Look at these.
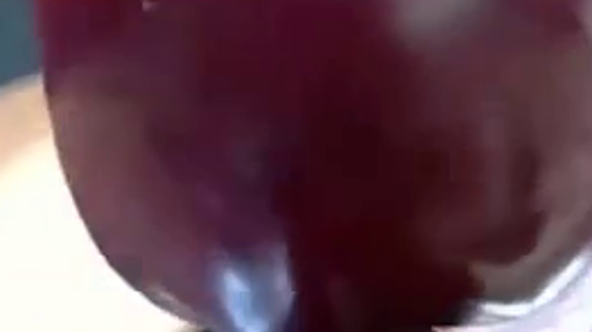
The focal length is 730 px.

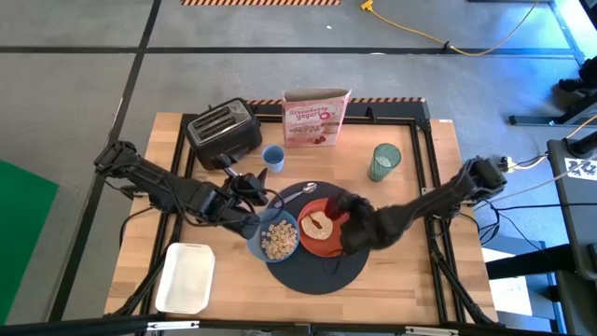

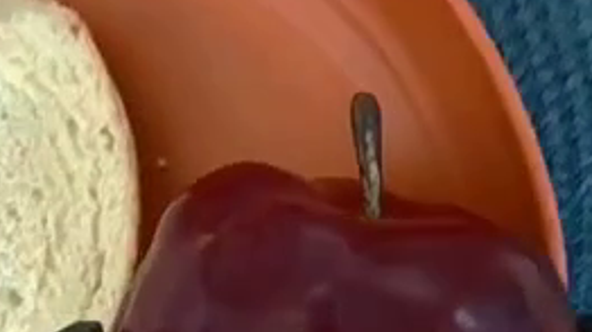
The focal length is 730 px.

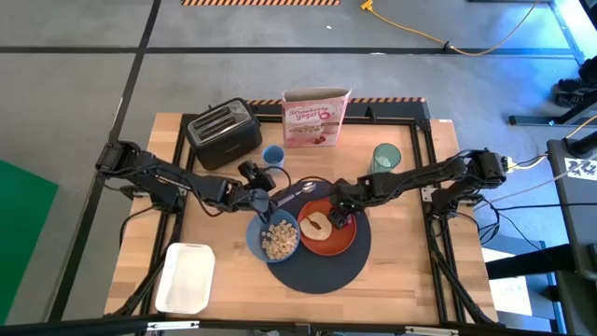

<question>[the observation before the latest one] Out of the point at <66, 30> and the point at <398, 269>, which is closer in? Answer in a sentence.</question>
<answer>The point at <398, 269> sits closer.</answer>
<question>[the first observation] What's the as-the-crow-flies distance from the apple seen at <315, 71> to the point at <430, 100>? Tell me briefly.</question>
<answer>Looks like 1.5 cm.</answer>
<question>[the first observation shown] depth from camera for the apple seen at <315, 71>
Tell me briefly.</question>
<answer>8.9 cm.</answer>
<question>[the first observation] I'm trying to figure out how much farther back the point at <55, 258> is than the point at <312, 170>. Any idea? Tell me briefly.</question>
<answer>22.6 cm.</answer>
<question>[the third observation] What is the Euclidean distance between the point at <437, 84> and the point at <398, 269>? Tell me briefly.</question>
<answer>Around 4.6 cm.</answer>
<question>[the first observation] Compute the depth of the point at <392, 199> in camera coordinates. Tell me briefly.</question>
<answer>9.3 cm, roughly.</answer>
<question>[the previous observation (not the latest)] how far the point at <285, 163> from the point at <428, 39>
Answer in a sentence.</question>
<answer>It's about 3.9 cm.</answer>
